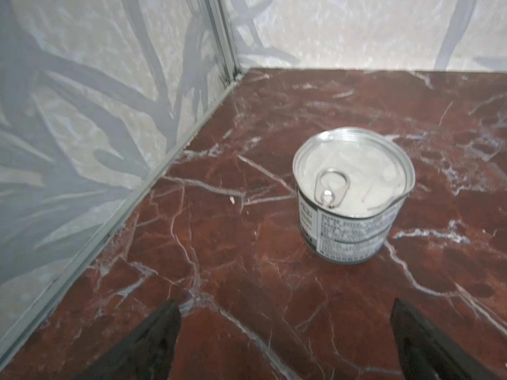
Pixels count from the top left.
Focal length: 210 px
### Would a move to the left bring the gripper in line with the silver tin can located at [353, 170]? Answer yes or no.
no

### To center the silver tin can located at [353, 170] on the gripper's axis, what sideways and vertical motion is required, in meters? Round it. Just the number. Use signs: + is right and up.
[0.05, 0.03]

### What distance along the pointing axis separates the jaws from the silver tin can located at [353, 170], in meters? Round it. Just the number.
0.07

